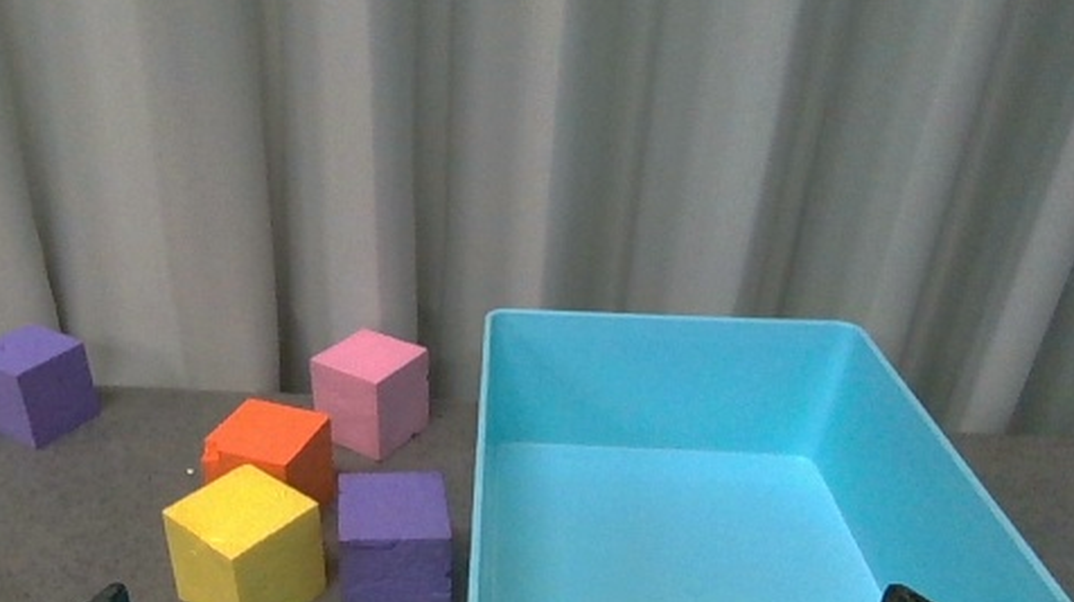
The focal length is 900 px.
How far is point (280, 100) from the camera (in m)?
0.64
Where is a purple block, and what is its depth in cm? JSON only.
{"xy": [32, 384], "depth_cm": 62.7}
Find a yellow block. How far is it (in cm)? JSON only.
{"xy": [247, 553], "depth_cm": 44.5}
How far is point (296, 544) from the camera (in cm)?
47.3
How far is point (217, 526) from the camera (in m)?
0.46
